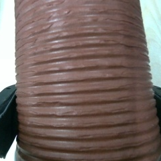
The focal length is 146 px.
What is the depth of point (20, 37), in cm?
7.0
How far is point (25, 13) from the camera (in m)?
0.067
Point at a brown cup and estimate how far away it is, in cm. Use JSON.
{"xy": [83, 83], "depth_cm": 5.4}
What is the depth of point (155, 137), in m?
0.061
